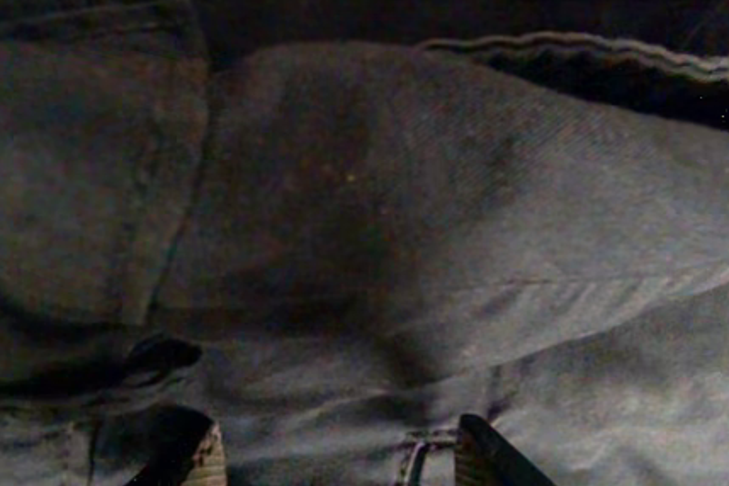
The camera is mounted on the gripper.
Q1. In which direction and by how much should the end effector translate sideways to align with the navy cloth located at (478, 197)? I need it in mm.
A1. 22 mm to the right

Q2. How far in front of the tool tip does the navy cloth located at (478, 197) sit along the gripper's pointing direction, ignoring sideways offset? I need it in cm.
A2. 1 cm

